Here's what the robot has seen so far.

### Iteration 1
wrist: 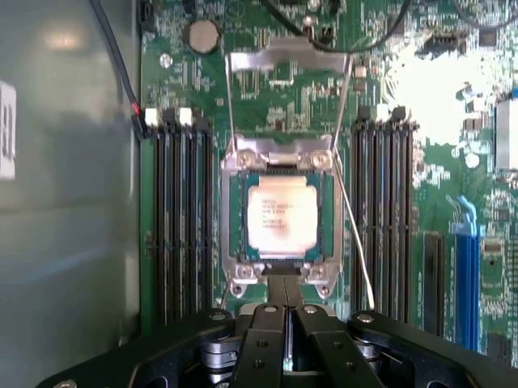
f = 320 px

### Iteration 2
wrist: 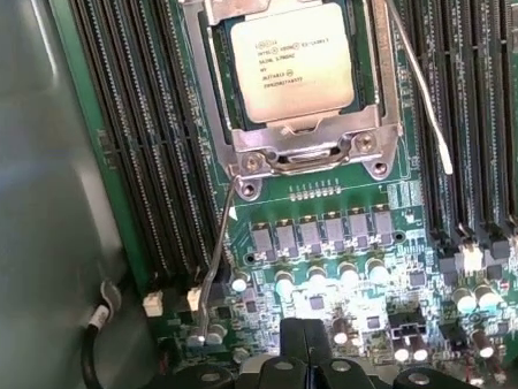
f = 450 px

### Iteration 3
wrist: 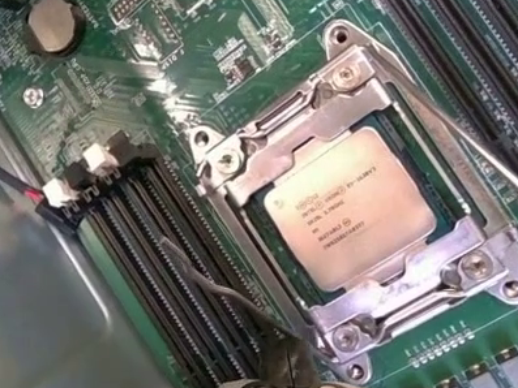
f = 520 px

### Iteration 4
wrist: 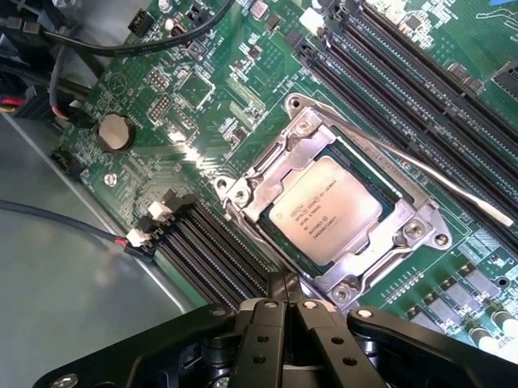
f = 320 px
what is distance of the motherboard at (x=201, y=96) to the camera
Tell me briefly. Approximately 16.9 cm.
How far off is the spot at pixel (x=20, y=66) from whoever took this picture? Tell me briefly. Somewhere near 19.9 cm.
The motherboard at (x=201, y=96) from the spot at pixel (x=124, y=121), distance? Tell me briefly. ~4.6 cm
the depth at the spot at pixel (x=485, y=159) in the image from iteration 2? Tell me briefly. I'd estimate 18.0 cm.
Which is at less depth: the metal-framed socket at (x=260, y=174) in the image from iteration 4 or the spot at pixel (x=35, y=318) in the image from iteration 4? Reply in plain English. Looks like the spot at pixel (x=35, y=318) in the image from iteration 4.
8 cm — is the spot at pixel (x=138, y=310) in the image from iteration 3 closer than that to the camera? no
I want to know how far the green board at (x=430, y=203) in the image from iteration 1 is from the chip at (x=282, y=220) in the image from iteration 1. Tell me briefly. roughly 9.6 cm
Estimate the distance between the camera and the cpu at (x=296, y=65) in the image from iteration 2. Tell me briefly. 17.1 cm.
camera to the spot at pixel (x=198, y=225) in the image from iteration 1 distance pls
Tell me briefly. About 20.3 cm.
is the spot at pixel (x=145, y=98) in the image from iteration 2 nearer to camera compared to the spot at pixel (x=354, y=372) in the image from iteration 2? no
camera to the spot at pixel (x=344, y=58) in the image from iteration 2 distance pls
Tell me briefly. 16.9 cm from the camera.
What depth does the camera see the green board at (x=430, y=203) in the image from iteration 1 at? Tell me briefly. Depth: 20.2 cm.
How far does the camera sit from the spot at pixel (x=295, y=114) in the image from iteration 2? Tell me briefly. About 17.7 cm.
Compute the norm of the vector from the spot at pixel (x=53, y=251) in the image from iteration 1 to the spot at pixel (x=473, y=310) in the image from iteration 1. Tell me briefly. About 23.0 cm, straight-line.
